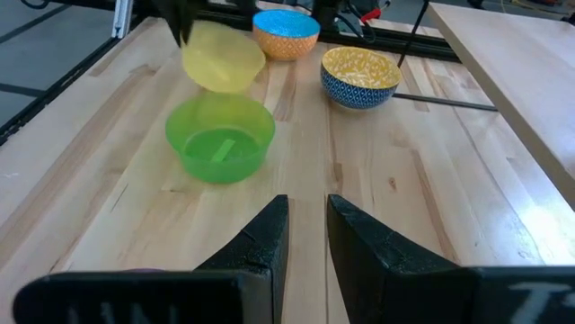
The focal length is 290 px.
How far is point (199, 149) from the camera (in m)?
0.349
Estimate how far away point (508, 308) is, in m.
0.037
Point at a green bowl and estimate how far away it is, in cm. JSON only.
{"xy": [220, 125], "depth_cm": 37.5}
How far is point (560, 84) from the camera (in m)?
0.254
